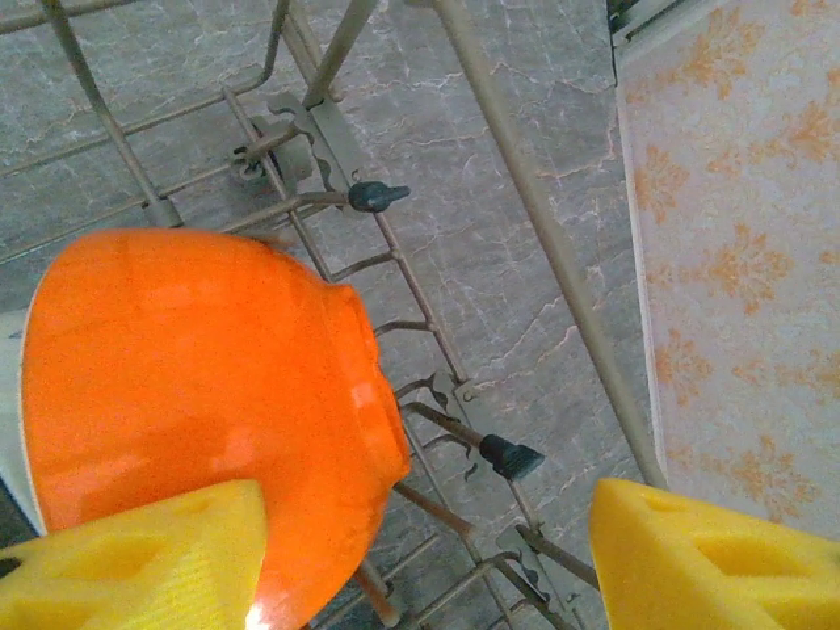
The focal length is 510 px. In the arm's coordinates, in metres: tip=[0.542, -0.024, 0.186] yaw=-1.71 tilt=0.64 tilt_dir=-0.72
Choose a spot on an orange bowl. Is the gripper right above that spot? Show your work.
Orange bowl: pixel (197, 394)
Where the gripper would land: (390, 475)
Offset right in the picture ≈ -0.039 m
Offset up in the picture ≈ 0.020 m
Picture right, in the arm's axes = (cos(yaw), sin(yaw)) = (cos(-1.71), sin(-1.71)) = (-0.139, -0.990)
Picture up, in the arm's axes = (-sin(yaw), cos(yaw)) = (0.990, -0.139)
Move = offset right × picture right + offset up × picture up = -0.039 × (-0.139, -0.990) + 0.020 × (0.990, -0.139) = (0.025, 0.036) m
Goal = tip + move = (0.542, -0.024) + (0.025, 0.036) = (0.567, 0.012) m
Distance to move = √(0.025² + 0.036²) = 0.044 m
Lined up (within 0.02 m)? 0.044 ≥ 0.02, so no
